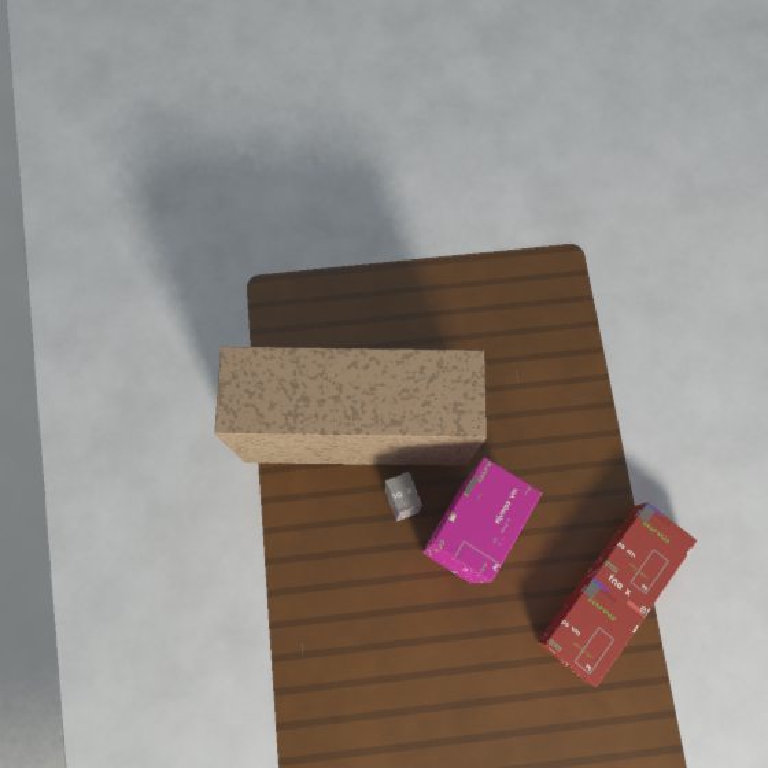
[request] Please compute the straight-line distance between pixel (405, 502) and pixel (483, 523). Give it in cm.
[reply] 9 cm
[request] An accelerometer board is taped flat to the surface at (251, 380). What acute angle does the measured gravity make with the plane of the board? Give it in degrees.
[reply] 90 degrees
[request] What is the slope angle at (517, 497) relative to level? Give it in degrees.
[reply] 0 degrees
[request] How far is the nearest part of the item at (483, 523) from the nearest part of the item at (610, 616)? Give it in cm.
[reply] 8 cm
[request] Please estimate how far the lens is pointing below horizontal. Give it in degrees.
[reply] 75 degrees
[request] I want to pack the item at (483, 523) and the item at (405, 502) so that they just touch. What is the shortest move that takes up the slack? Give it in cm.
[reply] 2 cm
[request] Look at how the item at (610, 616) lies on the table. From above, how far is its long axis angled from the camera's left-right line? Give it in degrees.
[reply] 51 degrees
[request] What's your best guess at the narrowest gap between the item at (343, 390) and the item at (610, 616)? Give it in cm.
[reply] 15 cm
